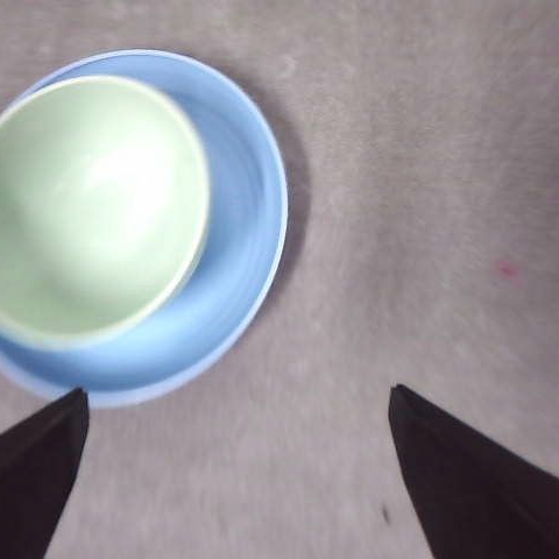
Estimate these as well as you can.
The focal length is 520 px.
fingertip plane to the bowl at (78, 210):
212 millimetres
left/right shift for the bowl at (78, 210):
left: 99 millimetres
